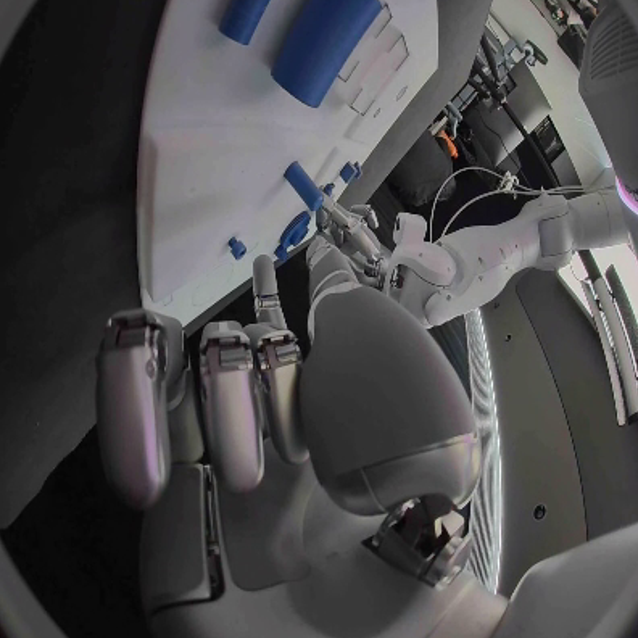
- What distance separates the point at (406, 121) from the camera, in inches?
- 14.4 inches
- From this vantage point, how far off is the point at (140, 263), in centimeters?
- 10.7 centimeters
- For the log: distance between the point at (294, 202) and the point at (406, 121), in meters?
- 0.336 meters
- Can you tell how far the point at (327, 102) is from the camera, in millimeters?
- 146 millimeters
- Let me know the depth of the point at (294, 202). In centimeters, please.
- 24.7 centimeters
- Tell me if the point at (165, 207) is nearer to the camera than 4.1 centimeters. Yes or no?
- No
